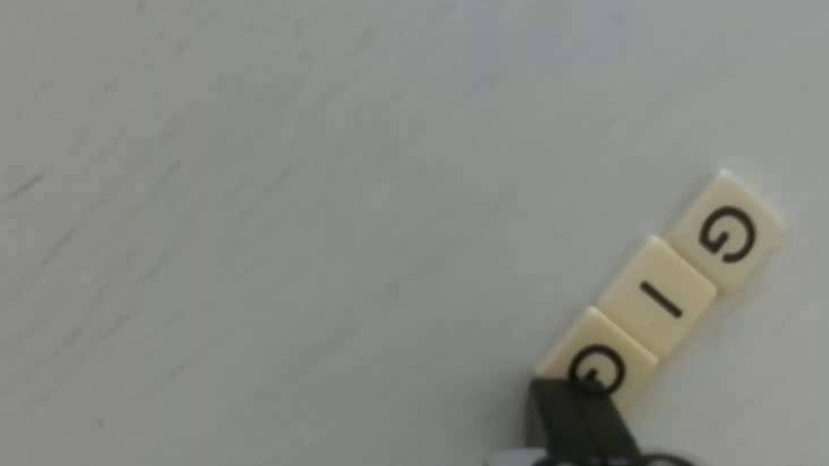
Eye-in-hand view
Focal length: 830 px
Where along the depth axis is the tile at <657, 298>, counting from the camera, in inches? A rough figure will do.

7 in.

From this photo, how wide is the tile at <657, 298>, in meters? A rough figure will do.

0.02 m.

